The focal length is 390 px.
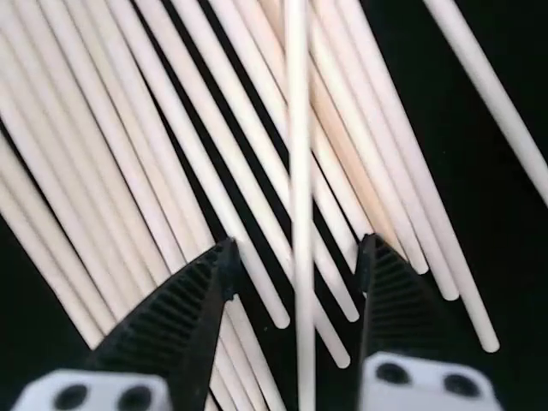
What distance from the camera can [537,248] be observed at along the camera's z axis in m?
0.13

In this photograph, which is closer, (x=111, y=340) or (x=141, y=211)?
(x=111, y=340)

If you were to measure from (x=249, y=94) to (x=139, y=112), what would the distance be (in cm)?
3.3

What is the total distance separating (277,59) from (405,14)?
0.123 feet

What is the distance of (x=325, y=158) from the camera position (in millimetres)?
120

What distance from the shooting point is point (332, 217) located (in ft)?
0.41

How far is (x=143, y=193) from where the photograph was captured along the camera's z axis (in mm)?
122

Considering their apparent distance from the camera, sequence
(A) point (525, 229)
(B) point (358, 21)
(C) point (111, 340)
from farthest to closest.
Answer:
1. (A) point (525, 229)
2. (B) point (358, 21)
3. (C) point (111, 340)

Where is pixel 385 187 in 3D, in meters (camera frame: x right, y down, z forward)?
(0.036, -0.004, 0.121)

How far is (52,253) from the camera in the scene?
127mm

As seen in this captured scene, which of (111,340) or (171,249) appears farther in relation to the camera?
(171,249)

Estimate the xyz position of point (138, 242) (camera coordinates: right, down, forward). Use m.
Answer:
(-0.043, 0.014, 0.127)

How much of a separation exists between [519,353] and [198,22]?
0.16 meters

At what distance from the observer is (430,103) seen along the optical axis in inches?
4.62

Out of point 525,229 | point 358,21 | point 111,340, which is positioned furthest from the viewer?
point 525,229

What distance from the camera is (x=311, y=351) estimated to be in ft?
0.47

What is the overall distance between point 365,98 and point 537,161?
0.06 meters

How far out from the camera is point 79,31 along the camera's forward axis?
107 millimetres

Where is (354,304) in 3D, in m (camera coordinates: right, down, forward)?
(0.030, 0.037, 0.137)

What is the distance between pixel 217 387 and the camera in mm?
147

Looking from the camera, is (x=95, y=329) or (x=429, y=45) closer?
(x=429, y=45)

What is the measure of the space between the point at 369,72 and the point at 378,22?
13mm
